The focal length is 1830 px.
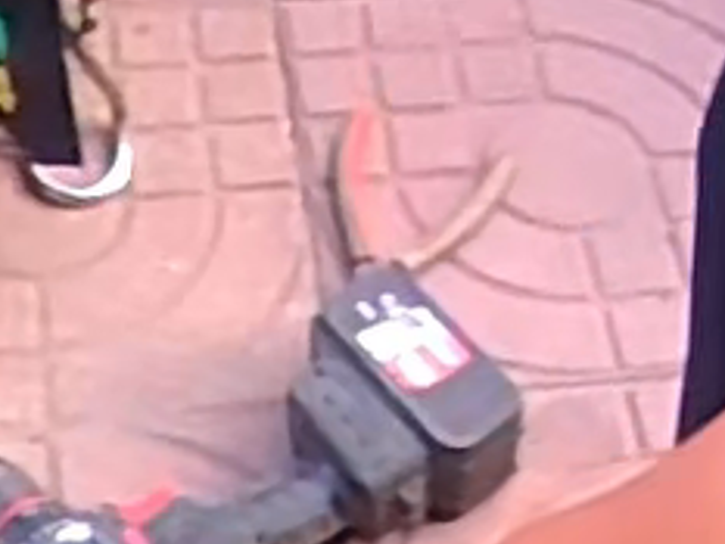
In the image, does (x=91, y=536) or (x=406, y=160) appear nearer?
(x=91, y=536)

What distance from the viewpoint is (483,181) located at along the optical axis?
3.459 ft

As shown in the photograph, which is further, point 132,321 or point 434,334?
point 132,321

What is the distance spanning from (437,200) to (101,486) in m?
0.262

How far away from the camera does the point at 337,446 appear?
86.5 cm

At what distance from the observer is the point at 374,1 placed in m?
1.153

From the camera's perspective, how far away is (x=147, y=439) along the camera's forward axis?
932 mm

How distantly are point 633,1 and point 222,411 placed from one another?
41.1 cm

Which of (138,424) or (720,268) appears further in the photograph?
(138,424)

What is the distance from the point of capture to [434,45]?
3.709ft

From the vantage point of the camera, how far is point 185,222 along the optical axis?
3.368 feet

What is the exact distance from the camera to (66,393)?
3.109ft

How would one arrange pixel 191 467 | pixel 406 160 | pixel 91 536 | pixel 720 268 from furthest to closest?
pixel 406 160 > pixel 191 467 > pixel 91 536 > pixel 720 268

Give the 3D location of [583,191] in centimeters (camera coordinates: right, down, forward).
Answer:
(12.7, -4.7, 105.3)

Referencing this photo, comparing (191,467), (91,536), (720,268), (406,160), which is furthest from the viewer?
(406,160)

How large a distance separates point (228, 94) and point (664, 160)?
0.259m

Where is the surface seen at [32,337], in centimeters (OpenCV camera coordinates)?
(-17.3, 3.5, 96.8)

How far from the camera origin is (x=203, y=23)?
111.9 centimetres

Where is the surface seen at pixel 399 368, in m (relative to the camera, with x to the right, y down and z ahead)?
(0.018, 0.046, 0.876)

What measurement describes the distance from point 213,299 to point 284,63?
0.185 meters

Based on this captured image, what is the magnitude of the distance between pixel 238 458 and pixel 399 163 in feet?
0.732

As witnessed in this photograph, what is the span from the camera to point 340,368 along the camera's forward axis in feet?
2.878

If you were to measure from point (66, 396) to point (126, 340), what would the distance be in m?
0.048
